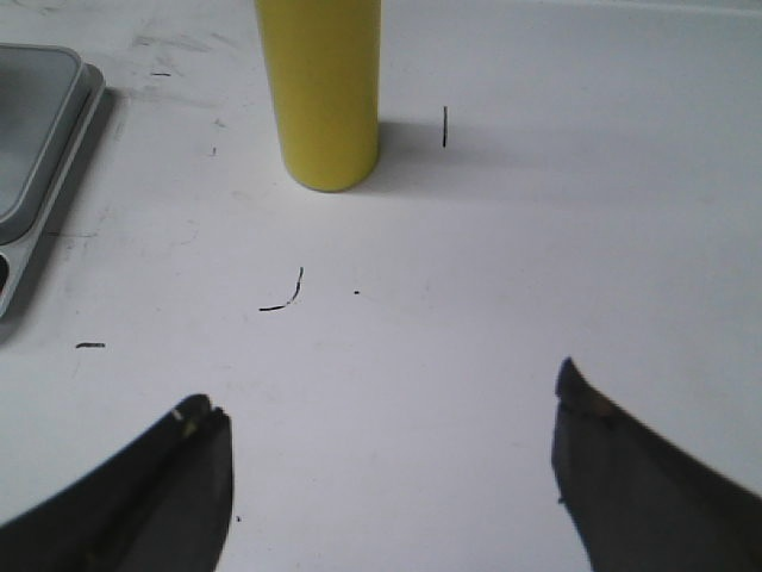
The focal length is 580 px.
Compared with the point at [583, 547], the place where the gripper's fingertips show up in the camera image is higher.
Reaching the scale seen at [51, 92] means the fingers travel 0.207 m left, 0.046 m up and 0.284 m forward.
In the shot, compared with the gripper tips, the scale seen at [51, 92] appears higher.
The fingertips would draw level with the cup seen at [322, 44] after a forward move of 0.200 m.
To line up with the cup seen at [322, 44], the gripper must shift left.
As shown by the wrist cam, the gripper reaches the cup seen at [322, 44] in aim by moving up.
